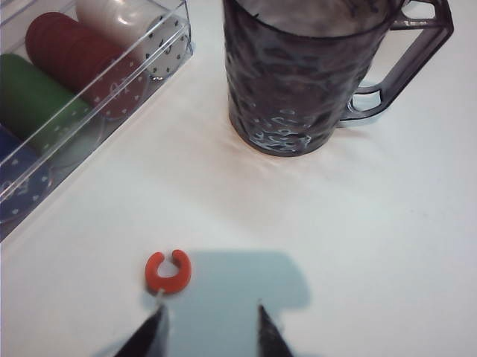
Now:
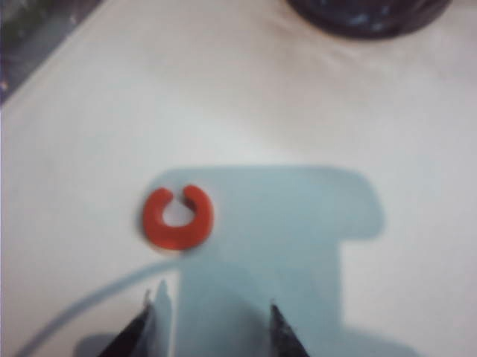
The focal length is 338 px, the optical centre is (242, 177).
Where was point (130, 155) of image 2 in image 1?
[135, 230]
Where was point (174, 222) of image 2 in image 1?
[165, 274]
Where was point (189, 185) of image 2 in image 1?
[176, 250]
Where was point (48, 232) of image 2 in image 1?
[77, 286]
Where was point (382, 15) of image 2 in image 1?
[290, 145]
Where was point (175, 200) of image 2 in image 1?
[166, 260]
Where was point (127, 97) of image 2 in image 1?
[133, 192]
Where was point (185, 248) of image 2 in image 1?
[172, 292]
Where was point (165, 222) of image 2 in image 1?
[159, 274]
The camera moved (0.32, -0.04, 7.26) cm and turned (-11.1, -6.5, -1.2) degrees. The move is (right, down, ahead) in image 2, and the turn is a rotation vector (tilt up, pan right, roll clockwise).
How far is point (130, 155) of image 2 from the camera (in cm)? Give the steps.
In image 1: (135, 230)
Lens distortion: small
Corrected for the turn = (135, 230) rotated by (11.1, 6.5, 1.2) degrees = (177, 162)
Parallax in x = 177 − 130 = 47 px
Pixels from centre = 177 − 242 = -65 px
Depth = (focal length × move right − pixels from centre × move ahead) / parallax = (338 × 0.32 − (-65) × 7.26) / 47 = (108.16 − (-471.9)) / 47 = 580.06 / 47 = 12.3 cm
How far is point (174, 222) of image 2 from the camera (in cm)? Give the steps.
In image 1: (165, 274)
Lens distortion: small
Corrected for the turn = (165, 274) rotated by (11.1, 6.5, 1.2) degrees = (205, 204)
Parallax in x = 205 − 174 = 31 px
Pixels from centre = 205 − 242 = -37 px
Depth = (focal length × move right − pixels from centre × move ahead) / parallax = (338 × 0.32 − (-37) × 7.26) / 31 = (108.16 − (-268.62)) / 31 = 376.78 / 31 = 12.2 cm
